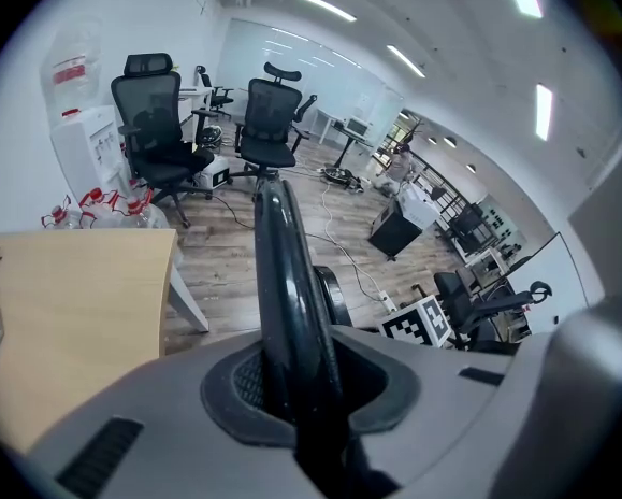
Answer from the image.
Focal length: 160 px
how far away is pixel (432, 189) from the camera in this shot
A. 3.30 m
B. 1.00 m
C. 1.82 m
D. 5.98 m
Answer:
A
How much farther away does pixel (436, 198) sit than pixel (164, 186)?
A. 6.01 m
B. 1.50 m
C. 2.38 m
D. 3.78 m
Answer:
C
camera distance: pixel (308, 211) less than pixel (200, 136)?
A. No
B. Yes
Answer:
A
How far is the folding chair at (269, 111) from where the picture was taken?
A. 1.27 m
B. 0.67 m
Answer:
A
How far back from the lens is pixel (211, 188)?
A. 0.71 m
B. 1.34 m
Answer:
B
